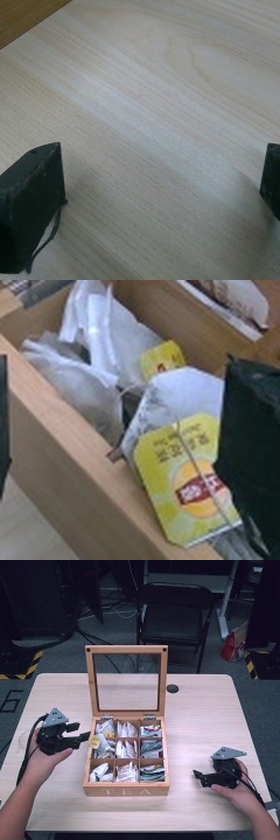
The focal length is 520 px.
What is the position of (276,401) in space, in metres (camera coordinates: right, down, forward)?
(0.022, -0.003, 0.089)

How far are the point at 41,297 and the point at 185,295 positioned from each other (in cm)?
5.6

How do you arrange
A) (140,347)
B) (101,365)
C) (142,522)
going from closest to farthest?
(142,522) < (101,365) < (140,347)

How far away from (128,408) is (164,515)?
5.1cm

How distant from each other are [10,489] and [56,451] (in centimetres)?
7.4

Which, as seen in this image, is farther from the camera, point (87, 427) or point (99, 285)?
point (99, 285)

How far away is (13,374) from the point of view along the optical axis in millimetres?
172

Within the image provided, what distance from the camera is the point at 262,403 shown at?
9.0 cm

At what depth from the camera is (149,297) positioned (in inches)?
8.53

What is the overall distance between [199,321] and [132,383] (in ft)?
0.137

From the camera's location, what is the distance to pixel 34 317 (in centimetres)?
19.7

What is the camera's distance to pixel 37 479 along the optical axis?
20.3cm

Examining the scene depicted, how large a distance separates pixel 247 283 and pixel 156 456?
0.109 m

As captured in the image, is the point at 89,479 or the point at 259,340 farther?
the point at 259,340

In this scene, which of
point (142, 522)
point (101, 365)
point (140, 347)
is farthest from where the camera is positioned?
point (140, 347)

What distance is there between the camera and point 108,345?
0.180 metres

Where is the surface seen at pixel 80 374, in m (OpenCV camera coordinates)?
(-0.020, -0.015, 0.174)

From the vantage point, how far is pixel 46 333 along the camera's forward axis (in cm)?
20.6

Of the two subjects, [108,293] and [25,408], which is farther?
[108,293]

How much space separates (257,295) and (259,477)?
15.4cm

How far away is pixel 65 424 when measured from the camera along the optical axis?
16.5cm

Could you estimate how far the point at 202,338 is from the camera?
0.681ft

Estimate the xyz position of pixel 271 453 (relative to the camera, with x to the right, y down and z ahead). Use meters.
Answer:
(0.021, 0.005, 0.087)
